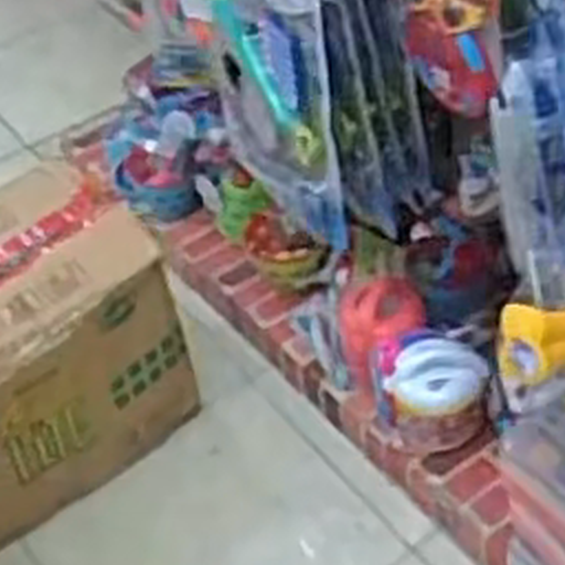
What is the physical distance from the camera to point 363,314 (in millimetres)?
1784

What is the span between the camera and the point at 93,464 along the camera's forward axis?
181.8cm

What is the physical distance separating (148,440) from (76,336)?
10.21 inches

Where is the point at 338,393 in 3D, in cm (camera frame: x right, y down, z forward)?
(8.4, 16.3, 187.9)

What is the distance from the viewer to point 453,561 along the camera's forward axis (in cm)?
171.2

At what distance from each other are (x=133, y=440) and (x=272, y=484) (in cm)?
22.3

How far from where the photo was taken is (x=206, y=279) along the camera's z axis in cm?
208.2

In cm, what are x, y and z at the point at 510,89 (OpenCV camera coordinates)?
(21.4, -18.1, 116.1)

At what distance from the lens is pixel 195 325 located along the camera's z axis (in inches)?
79.85

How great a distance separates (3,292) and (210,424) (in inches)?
15.11

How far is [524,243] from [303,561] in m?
0.660

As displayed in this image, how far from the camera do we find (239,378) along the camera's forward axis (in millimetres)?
1957

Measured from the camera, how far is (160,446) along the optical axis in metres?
1.878

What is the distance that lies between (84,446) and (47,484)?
7.2 centimetres

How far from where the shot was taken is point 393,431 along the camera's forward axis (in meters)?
1.768

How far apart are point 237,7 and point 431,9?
0.971 ft

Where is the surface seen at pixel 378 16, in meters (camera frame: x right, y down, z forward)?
(0.106, -0.295, 1.378)

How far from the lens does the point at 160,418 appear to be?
1.861 m
